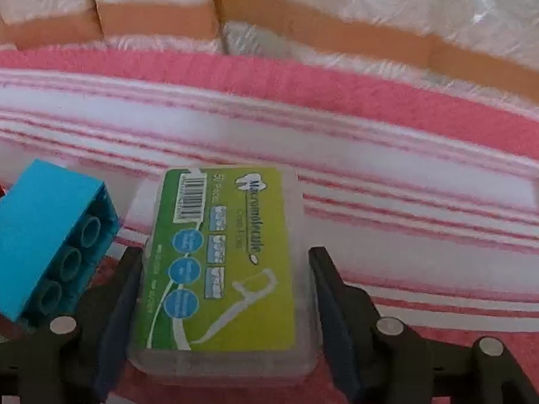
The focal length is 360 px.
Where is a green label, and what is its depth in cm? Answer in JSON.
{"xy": [217, 275], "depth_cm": 10.1}
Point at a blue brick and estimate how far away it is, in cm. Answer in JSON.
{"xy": [20, 249], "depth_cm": 11.3}
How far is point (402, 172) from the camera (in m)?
0.18
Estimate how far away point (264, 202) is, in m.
0.12
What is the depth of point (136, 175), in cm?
17.7
